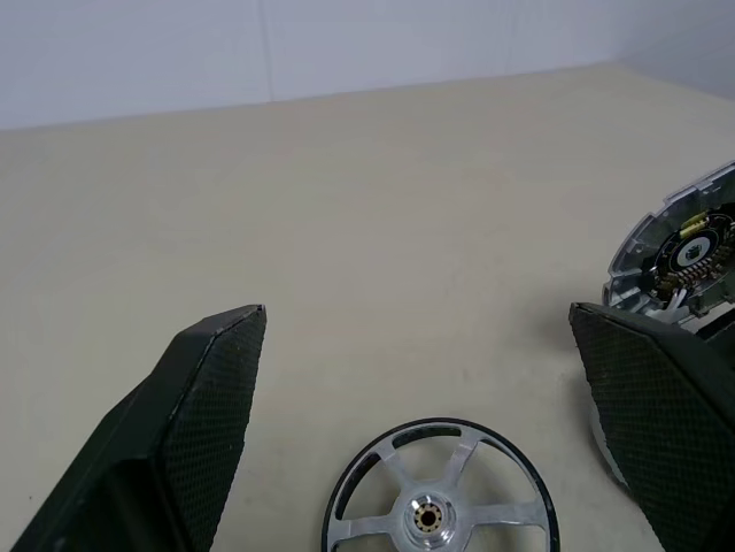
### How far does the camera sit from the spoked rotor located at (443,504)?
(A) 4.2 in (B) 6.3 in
B

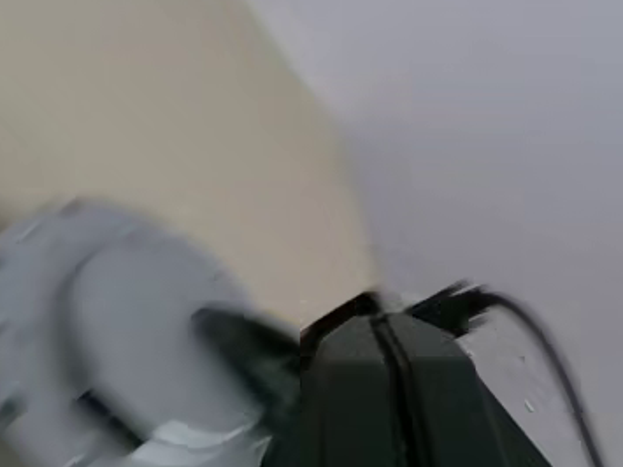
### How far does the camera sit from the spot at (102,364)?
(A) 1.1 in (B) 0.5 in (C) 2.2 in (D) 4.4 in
D

